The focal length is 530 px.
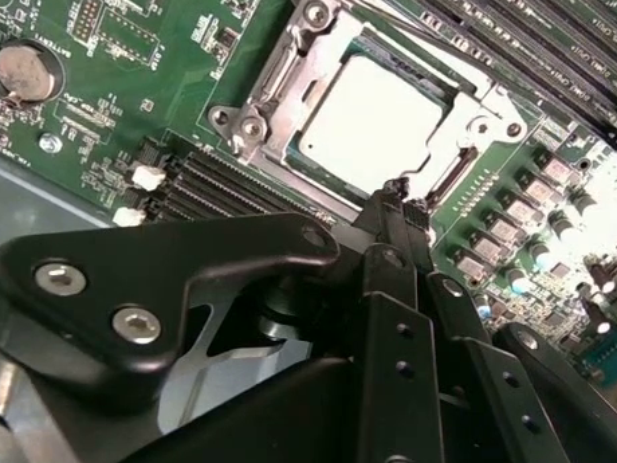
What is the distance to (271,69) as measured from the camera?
18.8cm

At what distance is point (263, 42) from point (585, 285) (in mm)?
166

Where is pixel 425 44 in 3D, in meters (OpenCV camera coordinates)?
(0.040, -0.064, 0.181)

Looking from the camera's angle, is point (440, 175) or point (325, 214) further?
point (325, 214)

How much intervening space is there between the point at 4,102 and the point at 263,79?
0.101 meters

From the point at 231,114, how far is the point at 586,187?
0.141 metres

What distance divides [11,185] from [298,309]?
0.159 metres

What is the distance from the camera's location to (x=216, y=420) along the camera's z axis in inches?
2.75

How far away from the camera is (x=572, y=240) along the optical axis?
20.5 cm

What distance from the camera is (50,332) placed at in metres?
0.069

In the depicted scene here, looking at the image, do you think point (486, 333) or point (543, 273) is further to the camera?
point (543, 273)

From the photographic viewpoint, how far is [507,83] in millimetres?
186

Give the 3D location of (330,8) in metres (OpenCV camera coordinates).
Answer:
(0.007, -0.073, 0.176)

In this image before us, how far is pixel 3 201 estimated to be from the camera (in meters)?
0.207

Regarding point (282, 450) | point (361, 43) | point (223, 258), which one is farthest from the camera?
point (361, 43)

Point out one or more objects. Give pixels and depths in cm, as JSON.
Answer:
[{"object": "silver cpu cover", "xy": [467, 87], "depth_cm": 18.7}]

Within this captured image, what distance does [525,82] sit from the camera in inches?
7.26

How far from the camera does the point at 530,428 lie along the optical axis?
7.9 cm
